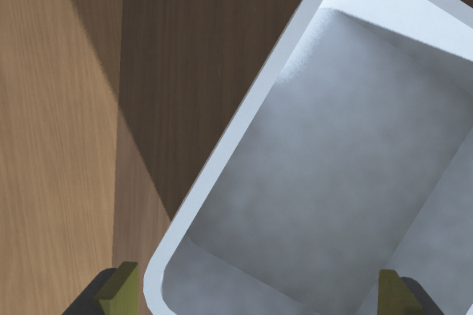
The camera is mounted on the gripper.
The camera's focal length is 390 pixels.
lateral correction for the bin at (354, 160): Right 2.3 inches
the surface at (398, 191) left/right from fingers: Right 3.4 inches
wrist-cam vertical offset from the gripper's centerline to the bin: Up 0.7 inches
the surface at (198, 229) side-to-side offset from the jaws: Left 1.5 inches
fingers to the bin forward along the gripper's axis: 4.9 inches
forward gap from fingertips along the gripper's axis to the surface at (398, 191): 4.9 inches
